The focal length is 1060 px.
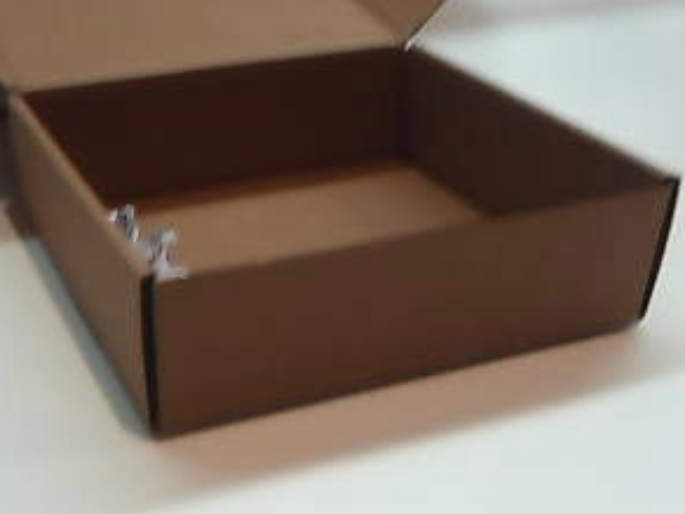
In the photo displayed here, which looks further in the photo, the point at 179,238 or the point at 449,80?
the point at 449,80

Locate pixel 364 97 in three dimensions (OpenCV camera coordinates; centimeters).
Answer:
(1.0, -7.9, 54.5)

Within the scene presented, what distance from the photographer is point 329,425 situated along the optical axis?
1.188ft

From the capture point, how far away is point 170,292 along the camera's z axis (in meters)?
0.321

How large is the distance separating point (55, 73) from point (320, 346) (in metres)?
0.210

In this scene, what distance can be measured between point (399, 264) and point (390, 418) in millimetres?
54

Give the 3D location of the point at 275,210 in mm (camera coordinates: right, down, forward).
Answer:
(-32, -22, 507)

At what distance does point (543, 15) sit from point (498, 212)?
35.7cm

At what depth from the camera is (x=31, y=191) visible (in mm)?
461

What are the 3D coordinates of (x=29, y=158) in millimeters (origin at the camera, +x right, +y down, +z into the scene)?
(-134, -43, 449)

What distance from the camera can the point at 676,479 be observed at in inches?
13.75

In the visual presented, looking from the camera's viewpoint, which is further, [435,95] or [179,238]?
[435,95]

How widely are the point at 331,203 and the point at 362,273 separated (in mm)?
167

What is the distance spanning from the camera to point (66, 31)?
0.521 meters

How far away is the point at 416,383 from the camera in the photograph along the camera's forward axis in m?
0.387

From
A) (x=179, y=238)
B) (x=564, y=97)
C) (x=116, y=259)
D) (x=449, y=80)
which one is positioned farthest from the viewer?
(x=564, y=97)

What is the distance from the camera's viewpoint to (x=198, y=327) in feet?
1.088

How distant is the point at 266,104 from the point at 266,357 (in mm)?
202

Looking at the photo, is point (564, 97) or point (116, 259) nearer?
point (116, 259)

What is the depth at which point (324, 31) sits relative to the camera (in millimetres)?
550

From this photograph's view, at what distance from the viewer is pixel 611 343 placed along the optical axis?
1.381 ft

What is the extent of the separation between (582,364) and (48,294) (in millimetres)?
212

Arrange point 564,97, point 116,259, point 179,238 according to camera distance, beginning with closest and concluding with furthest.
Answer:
point 116,259 → point 179,238 → point 564,97
